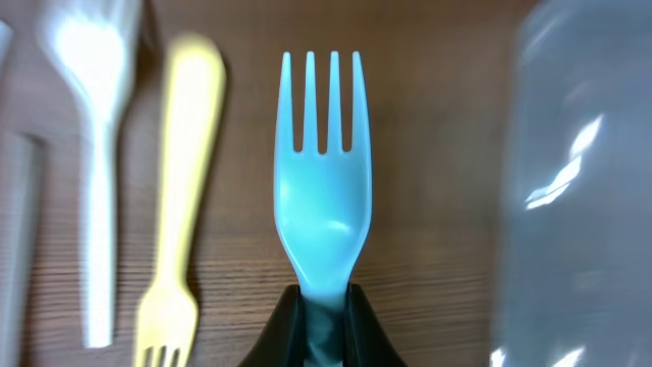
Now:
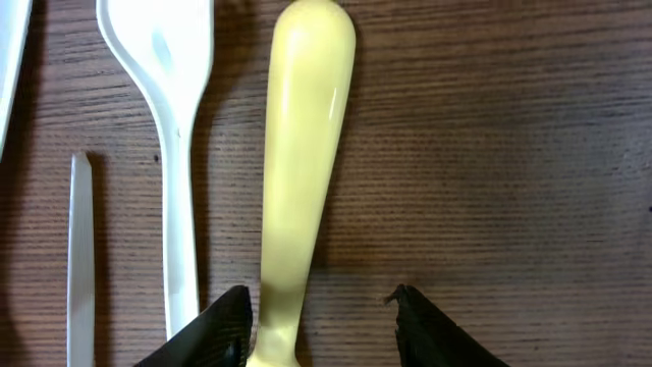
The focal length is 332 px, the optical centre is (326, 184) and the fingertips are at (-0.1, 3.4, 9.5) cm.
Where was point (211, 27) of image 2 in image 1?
[127, 52]
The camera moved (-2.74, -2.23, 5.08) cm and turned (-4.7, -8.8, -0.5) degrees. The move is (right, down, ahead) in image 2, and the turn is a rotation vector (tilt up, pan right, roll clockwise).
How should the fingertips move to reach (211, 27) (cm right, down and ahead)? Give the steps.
In image 1: (127, 52)
Lens distortion: small, but there's too little parallax to triangulate reliably
Depth by eye ≈ 8.8 cm
Right of the camera = (x - centre x) × depth / focal length = (211 - 326) × 8.8 / 332 = -3.0 cm
Down from the camera = (y - centre y) × depth / focal length = (27 - 184) × 8.8 / 332 = -4.2 cm
Offset = (right, down, depth) - fingertips = (-3.0, -4.2, 8.8) - (-0.1, 3.4, 9.5) = (-2.9, -7.6, -0.7) cm
Would the fingertips close on that exact spot? no
